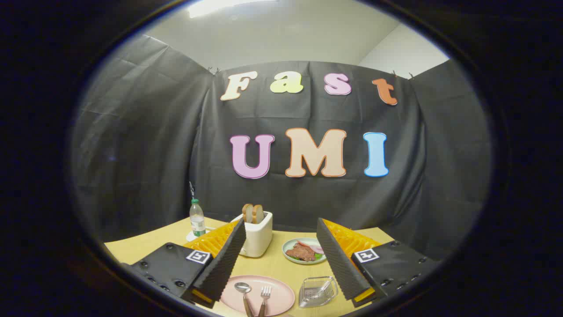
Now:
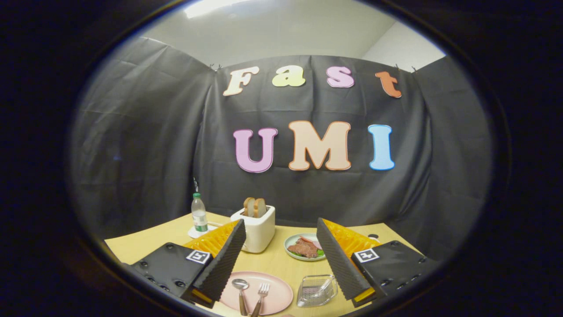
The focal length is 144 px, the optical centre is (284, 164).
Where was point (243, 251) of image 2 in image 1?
[242, 255]
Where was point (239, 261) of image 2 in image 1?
[238, 264]
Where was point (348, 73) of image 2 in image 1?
[345, 80]
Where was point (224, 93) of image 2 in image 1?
[222, 98]
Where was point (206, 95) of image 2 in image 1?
[203, 99]
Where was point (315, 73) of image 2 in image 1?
[313, 80]
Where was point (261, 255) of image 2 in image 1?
[260, 259]
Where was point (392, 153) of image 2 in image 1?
[386, 161]
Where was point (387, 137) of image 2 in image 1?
[381, 145]
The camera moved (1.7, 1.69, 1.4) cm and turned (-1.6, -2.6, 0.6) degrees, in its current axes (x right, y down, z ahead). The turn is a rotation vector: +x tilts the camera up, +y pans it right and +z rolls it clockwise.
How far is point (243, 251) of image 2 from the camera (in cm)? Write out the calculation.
Same point in image 1: (242, 255)
Lens distortion: too large to triangulate
Depth ~ 44.1 cm
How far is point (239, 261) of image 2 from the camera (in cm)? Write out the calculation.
Same point in image 1: (238, 264)
Lens distortion: too large to triangulate
Depth ~ 37.0 cm
